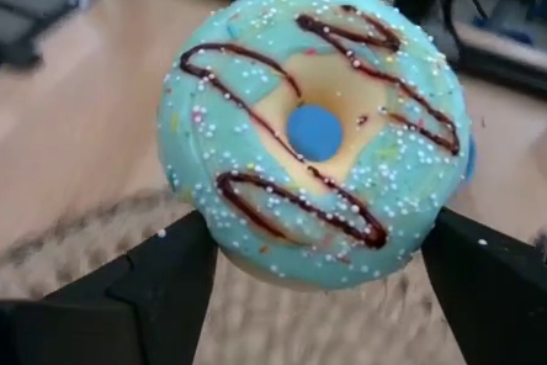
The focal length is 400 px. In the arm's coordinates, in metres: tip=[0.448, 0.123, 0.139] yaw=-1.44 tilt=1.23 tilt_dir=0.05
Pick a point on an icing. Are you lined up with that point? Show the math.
Icing: at (327, 221)
Going straight down, the gripper lands at: (320, 219)
Error right in the image ≈ -0.005 m
Error up in the image ≈ -0.015 m
Image right, in the arm's axes = (cos(yaw), sin(yaw)) = (cos(-1.44), sin(-1.44)) = (0.130, -0.991)
Image up, in the arm's axes = (-sin(yaw), cos(yaw)) = (0.991, 0.130)
Move = error right · image right + error up · image up = -0.005 · (0.130, -0.991) + (-0.015) · (0.991, 0.130) = (-0.016, 0.003) m
Goal = tip + move = (0.448, 0.123) + (-0.016, 0.003) = (0.432, 0.126) m
Distance to move = √((-0.016)² + 0.003²) = 0.016 m
Lined up (within 0.02 m)? 0.016 < 0.02, so yes
